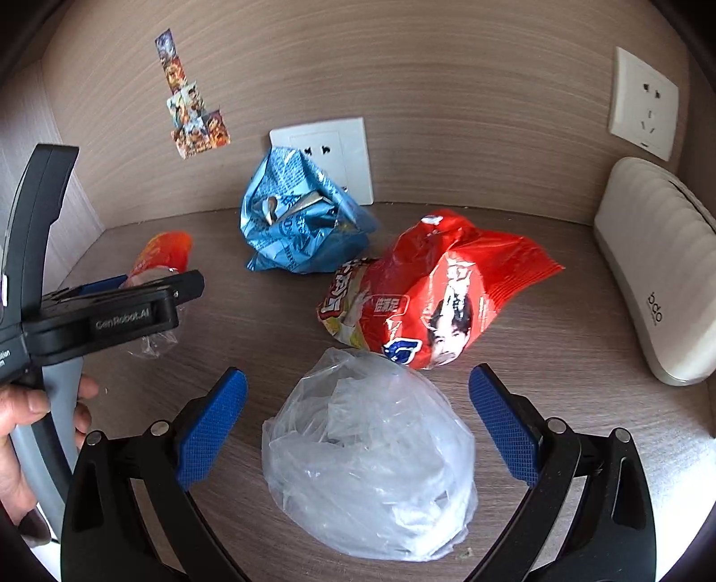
(1) Need the closer of the point at (x=534, y=431) and the point at (x=166, y=373) to the camera.
Solution: The point at (x=534, y=431)
(2) Need the closer of the point at (x=395, y=221) and the point at (x=378, y=430) to the camera.
Solution: The point at (x=378, y=430)
(3) Need the closer of the point at (x=368, y=292) and the point at (x=250, y=140) to the camera.
Solution: The point at (x=368, y=292)
(4) How far away does the point at (x=330, y=73) sit from the point where this was shot?
Solution: About 162 mm
(5) What's the as-the-crow-flies distance from the point at (x=378, y=430) to the point at (x=368, y=292)?
Solution: About 67 mm
